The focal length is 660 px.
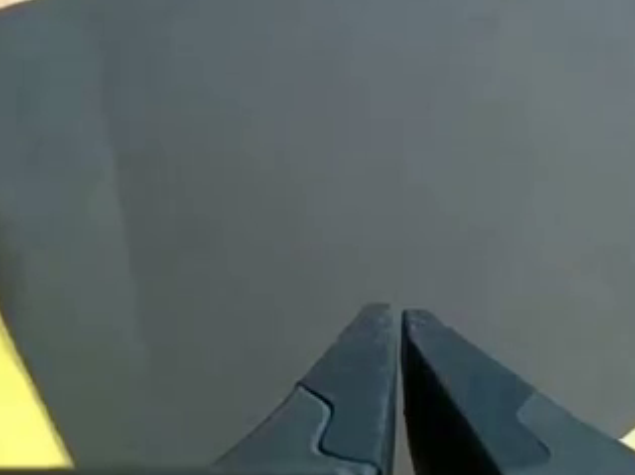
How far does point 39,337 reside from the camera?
0.197 m

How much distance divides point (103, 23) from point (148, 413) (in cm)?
13.5

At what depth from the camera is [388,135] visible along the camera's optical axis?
0.231m

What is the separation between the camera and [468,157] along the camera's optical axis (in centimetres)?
23.2

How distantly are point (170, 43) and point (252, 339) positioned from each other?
4.30 inches

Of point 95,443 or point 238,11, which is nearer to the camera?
point 95,443

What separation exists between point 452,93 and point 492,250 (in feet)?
0.200

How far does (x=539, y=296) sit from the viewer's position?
0.218m

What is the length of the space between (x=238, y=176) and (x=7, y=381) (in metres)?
0.093

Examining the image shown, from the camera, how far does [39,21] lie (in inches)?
9.01

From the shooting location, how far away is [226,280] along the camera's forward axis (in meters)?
0.208

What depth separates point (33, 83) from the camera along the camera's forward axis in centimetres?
22.1

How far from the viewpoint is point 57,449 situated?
0.617 ft

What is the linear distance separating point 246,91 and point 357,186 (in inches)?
2.03

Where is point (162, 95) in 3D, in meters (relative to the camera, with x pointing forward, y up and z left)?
(0.226, 0.049, 0.053)

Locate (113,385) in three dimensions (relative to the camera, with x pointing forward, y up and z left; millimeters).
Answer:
(195, -43, 60)

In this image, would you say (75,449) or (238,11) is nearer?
(75,449)

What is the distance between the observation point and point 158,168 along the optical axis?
217 mm

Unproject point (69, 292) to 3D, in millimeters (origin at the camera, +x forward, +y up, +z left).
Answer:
(202, -17, 75)

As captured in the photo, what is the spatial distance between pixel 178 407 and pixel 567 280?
134 millimetres
